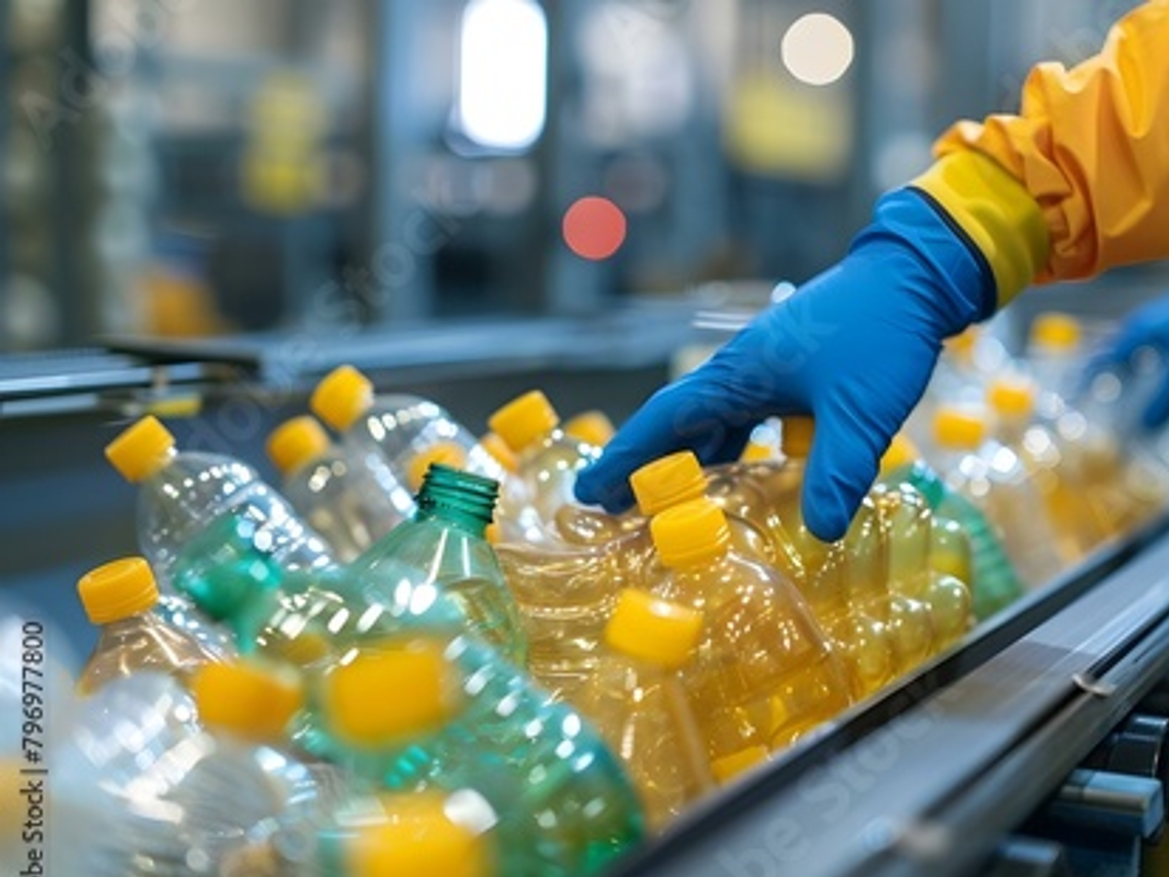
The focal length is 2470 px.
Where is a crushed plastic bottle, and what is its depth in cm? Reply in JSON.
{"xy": [205, 499], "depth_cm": 98.1}
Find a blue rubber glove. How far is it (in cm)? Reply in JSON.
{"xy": [822, 363], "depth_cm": 97.0}
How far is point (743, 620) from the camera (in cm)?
85.6
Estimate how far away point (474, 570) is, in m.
0.840
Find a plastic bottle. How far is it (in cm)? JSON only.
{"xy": [474, 742], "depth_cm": 75.9}
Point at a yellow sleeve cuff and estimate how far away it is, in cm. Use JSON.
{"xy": [992, 216], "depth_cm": 101.6}
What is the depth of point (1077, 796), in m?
0.818
